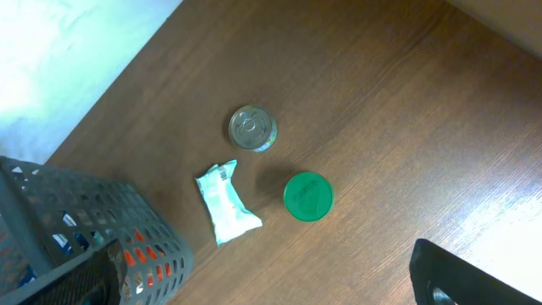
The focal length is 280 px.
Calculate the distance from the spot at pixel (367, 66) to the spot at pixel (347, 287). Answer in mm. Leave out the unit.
349
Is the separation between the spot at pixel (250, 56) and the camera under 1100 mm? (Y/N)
Y
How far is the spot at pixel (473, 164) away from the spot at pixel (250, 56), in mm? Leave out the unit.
399
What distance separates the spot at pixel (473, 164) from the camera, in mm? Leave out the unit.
403
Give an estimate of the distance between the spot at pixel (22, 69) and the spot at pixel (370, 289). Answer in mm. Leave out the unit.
655
